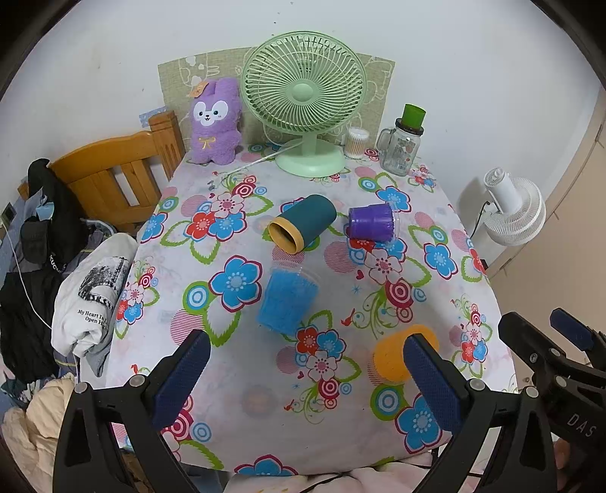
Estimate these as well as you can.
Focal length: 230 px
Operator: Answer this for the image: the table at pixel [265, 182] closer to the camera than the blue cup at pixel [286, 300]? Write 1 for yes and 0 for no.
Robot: 0
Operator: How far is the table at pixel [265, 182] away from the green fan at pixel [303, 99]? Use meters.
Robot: 0.217 m.
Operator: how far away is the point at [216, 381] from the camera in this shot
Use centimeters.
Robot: 27.0 cm.
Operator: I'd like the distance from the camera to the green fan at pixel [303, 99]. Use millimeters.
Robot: 321 mm.
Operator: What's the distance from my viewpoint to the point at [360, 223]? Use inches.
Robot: 14.8 in.
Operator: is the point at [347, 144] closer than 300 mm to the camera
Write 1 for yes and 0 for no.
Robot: 0
